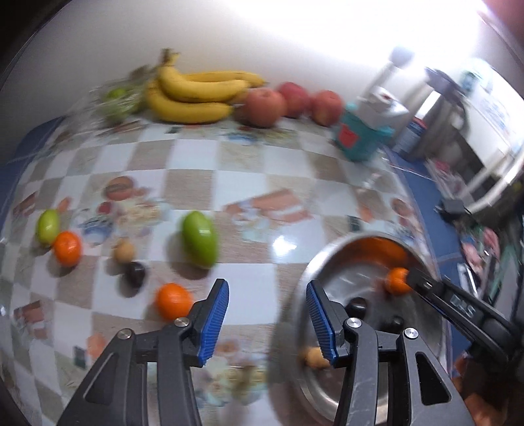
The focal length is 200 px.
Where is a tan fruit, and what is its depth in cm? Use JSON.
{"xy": [124, 251], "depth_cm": 16.0}
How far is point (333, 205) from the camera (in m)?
0.263
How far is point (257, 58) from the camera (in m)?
0.302
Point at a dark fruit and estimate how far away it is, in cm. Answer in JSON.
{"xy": [135, 274], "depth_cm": 15.5}
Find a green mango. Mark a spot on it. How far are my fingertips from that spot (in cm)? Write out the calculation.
Where the fingertips would meet: at (264, 282), depth ≈ 13.1 cm
Green mango: at (200, 238), depth ≈ 17.2 cm
Ahead = object depth - fingertip depth = 17.2 - 13.1 = 4.1 cm
Right of the fingertips ≈ -5.7 cm
Down from the fingertips ≈ -2.8 cm
Straight-line distance = sqrt(ahead^2 + right^2 + down^2) = sqrt(4.1^2 + (-5.7)^2 + (-2.8)^2) = 7.6 cm
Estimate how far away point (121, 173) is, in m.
0.219
